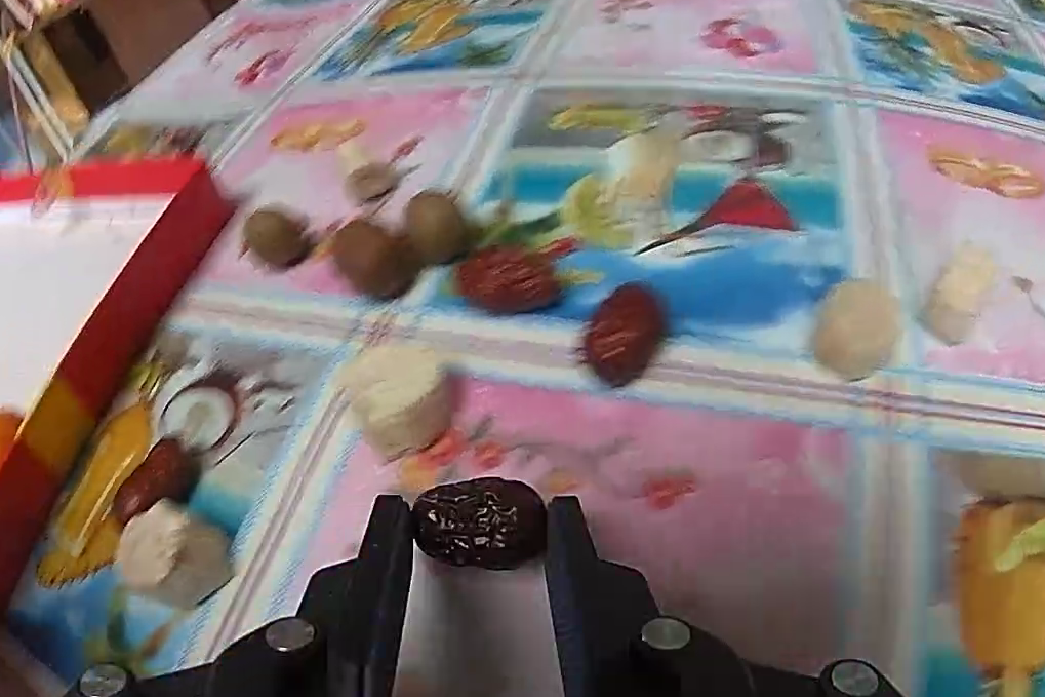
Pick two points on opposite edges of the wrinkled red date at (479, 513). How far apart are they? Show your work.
Actual size ≈ 1.9 cm
Opposite edges: (479, 477), (479, 568)
Size in pixels = 568 - 477 = 91 px
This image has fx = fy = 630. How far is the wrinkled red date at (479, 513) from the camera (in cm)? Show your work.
Depth = focal length * actual size / size in pixels = 630 * 1.9 / 91 = 13.2 cm
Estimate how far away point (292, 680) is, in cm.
7.0
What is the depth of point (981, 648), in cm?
9.2
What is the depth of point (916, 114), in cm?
19.9
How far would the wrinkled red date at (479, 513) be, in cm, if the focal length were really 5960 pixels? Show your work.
Depth = focal length * actual size / size in pixels = 5960 * 1.9 / 91 = 124.4 cm
